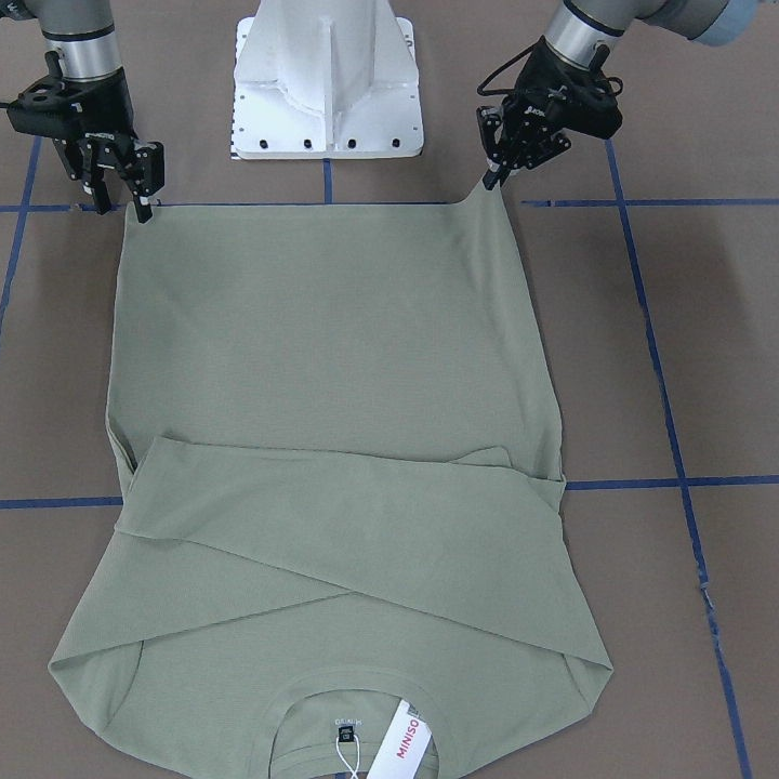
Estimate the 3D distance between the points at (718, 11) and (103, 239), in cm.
75.9
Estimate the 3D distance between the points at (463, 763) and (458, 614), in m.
0.14
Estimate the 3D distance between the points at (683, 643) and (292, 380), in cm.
51.4
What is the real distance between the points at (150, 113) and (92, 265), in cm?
26.7
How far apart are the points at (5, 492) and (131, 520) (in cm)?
15.1
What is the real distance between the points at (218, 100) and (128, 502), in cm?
60.4
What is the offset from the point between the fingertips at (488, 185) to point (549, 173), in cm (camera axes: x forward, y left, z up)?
9.0, -9.7, 4.2
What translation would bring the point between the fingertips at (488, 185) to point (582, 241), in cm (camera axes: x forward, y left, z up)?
4.9, -13.3, -6.1
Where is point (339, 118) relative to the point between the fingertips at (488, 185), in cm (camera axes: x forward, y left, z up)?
7.4, 19.4, 11.2
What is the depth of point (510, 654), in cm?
76.7
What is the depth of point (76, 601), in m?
0.77
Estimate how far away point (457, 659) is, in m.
0.76
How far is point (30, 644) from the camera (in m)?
0.75
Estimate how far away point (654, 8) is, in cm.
75.5
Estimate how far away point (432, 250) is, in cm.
97.1
